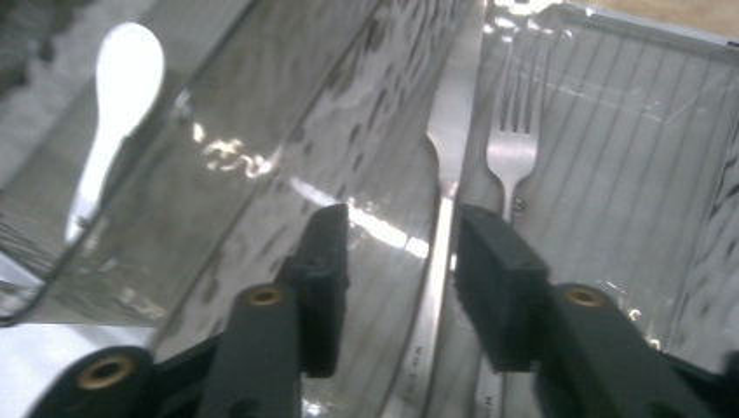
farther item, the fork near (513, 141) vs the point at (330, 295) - The fork near (513, 141)
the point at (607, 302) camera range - 0.067m
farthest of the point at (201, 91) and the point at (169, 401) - The point at (201, 91)
